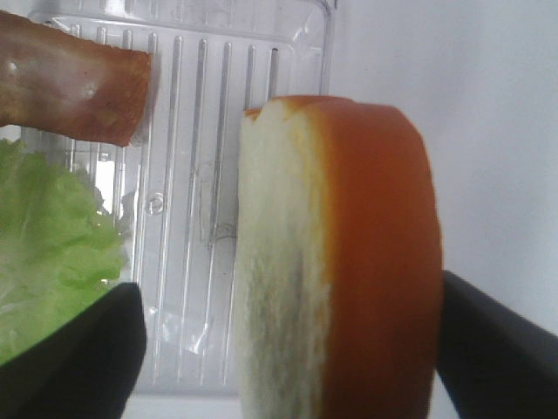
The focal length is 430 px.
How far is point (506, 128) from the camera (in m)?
0.217
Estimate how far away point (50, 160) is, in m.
0.192
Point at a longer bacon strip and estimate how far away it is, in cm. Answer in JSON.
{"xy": [80, 89], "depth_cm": 18.9}
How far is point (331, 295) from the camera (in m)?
0.076
